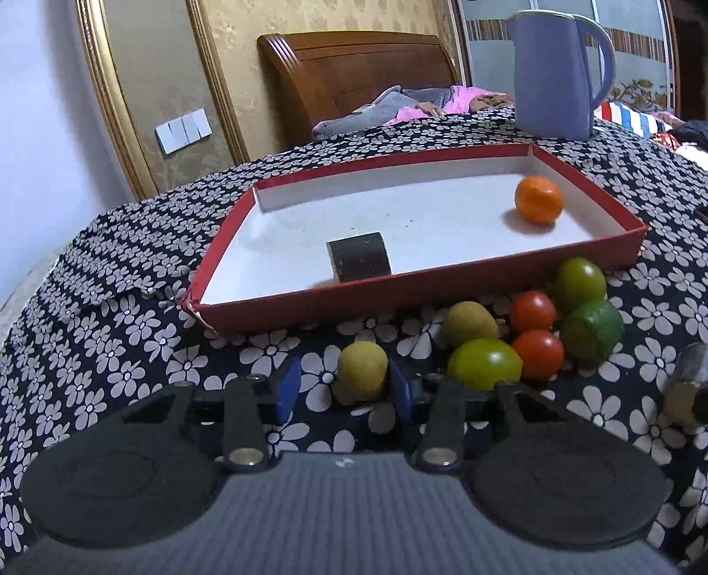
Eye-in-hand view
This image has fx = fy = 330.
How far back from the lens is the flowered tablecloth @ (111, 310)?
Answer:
11 in from the camera.
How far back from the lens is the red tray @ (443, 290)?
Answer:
7 in from the camera.
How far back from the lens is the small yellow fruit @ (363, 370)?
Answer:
5 in from the camera.
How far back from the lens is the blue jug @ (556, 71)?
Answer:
15 in from the camera.
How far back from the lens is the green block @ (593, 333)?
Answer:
5 in from the camera.
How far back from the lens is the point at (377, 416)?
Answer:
6 in from the camera.
